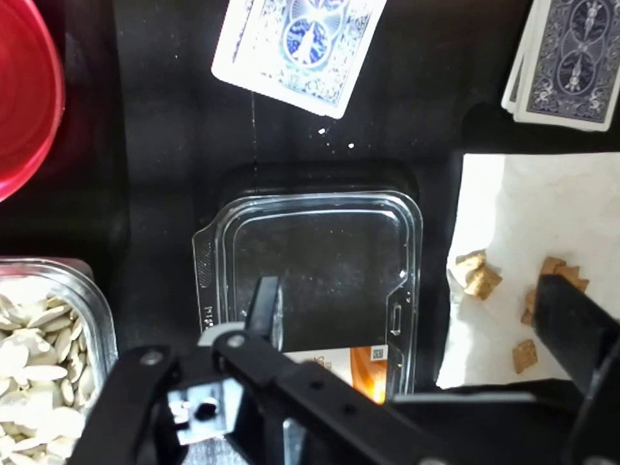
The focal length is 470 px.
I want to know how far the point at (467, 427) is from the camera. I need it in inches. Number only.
3.4
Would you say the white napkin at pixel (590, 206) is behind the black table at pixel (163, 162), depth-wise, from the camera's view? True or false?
true
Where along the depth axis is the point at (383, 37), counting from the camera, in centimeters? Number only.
25.7
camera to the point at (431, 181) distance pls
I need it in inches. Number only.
11.3
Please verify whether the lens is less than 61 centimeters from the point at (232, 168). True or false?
true
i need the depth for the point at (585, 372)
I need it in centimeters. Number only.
12.9
